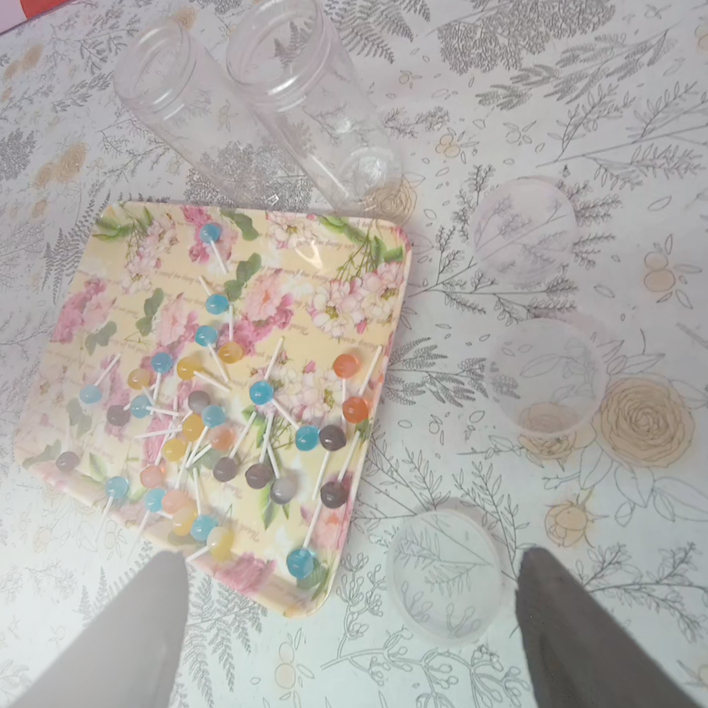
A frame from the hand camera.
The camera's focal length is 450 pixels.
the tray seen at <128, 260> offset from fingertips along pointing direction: 30.8 centimetres
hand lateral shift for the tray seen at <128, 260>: left by 19.2 centimetres
